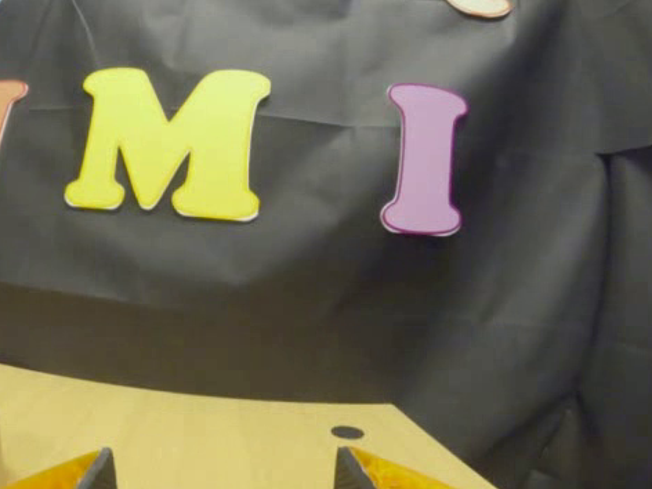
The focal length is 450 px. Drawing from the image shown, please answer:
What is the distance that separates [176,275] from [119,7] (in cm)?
66.9

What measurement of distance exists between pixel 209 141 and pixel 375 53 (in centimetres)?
38.9

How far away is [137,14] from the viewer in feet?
2.473

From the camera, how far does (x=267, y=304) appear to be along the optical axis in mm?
755

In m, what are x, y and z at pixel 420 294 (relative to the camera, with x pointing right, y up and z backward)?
(0.175, -0.101, -0.790)

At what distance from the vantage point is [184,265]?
72.8 cm

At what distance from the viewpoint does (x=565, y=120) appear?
0.777 m

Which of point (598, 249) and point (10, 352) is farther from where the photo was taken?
point (598, 249)

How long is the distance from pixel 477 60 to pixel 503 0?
23.3 cm

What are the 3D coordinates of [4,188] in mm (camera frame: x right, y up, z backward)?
(-604, 131, -676)

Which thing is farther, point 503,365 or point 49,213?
point 503,365

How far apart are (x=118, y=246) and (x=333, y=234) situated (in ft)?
1.242

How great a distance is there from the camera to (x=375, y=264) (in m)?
0.773

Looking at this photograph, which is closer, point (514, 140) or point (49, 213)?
point (49, 213)

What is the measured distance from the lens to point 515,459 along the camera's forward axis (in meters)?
0.794

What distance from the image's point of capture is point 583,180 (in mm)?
771

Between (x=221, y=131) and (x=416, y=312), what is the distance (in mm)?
511

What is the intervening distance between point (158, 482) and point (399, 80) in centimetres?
83.6

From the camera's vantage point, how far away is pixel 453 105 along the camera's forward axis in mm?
778

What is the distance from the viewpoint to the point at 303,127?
0.775 m

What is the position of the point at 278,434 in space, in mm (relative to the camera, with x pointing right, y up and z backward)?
(-61, -324, -609)
